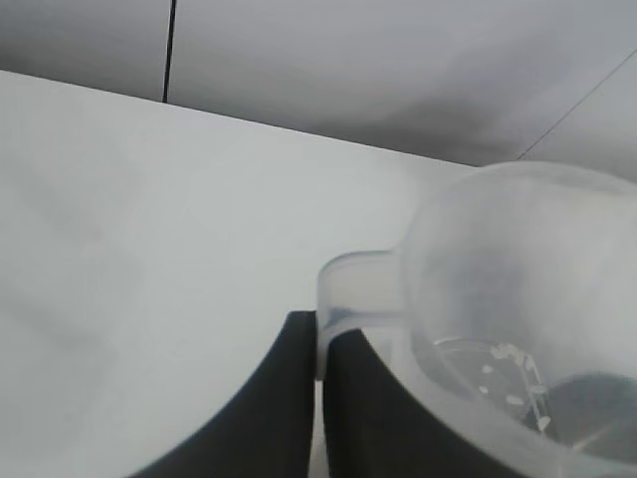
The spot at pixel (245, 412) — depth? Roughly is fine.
I'd say 8 centimetres.
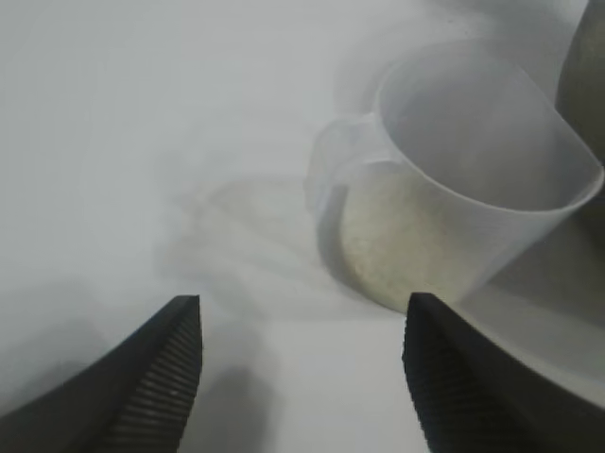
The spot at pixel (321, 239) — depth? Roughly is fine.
I'd say 21 centimetres.
